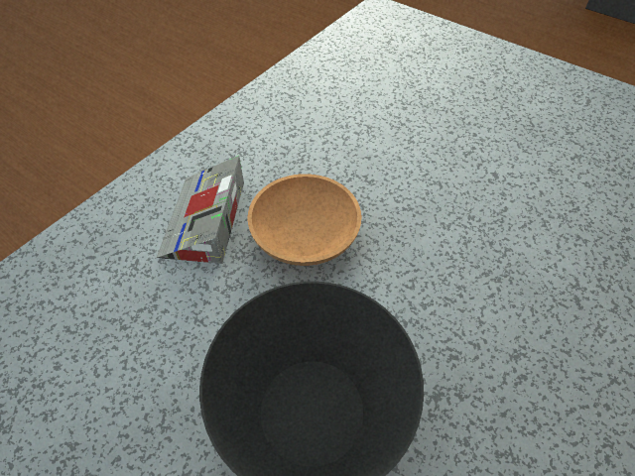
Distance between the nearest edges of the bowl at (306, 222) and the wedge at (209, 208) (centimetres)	2.4
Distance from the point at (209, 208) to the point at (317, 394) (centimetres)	23.2
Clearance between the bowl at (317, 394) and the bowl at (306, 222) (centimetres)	6.1
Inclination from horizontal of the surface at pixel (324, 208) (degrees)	37
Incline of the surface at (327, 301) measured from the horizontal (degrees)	77
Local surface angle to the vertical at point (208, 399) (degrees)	9
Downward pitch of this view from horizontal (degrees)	53
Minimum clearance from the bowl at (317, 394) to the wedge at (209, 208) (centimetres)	10.9
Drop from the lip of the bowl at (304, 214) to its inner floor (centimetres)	3.2
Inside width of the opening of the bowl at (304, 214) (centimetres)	11.6
